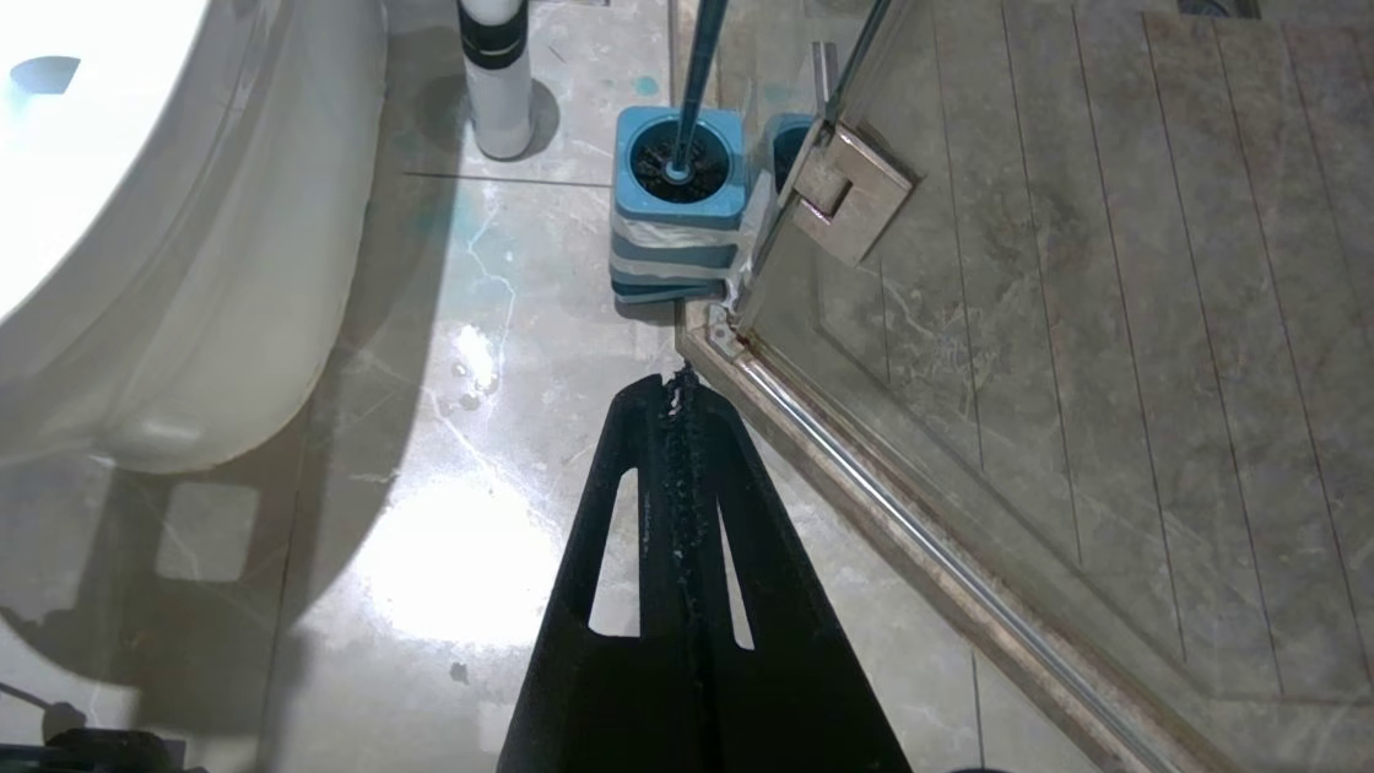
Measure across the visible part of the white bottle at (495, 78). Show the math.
Physical size: about 5.4 cm
Edge pixels: (468, 80), (530, 76)
Size in the image = sqrt((530 - 468)^2 + (80 - 76)^2) = 62 px
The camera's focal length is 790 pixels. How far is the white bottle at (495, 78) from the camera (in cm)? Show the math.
Depth = focal length * physical size / size in the image = 790 * 5.4 / 62 = 68.8 cm
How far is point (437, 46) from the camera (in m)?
0.826
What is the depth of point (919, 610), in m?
0.636
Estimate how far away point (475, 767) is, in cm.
59.9
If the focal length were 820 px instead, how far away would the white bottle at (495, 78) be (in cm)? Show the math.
Depth = focal length * physical size / size in the image = 820 * 5.4 / 62 = 71.4 cm
